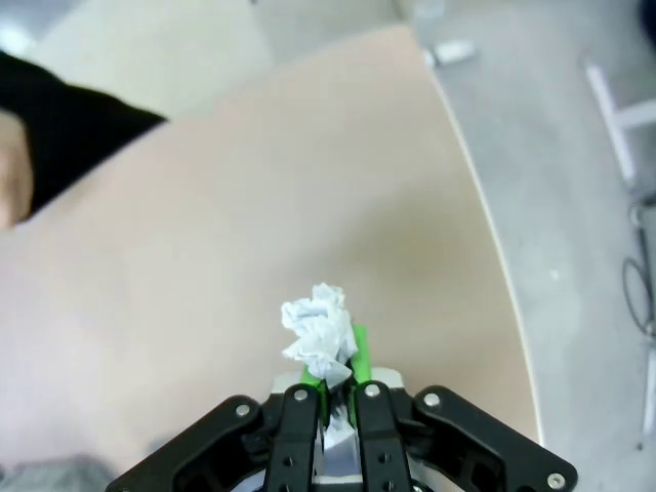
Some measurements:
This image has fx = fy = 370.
(1) Please compute the straight-line distance between the crumpled white paper ball at pixel (321, 330) and the spot at (570, 386).
Solution: 1503 mm
(2) What's the extra depth of the spot at (302, 278) beyond the crumpled white paper ball at pixel (321, 330)?
Solution: 171 mm
(3) what is distance between the spot at (529, 299) and the spot at (549, 106)
Solution: 678 mm
(4) Does the spot at (529, 299) appear deeper in the image than the spot at (276, 450)? Return a boolean.
Solution: true
(5) Compute the depth of the spot at (570, 386) in camera coordinates.
Solution: 1180 mm
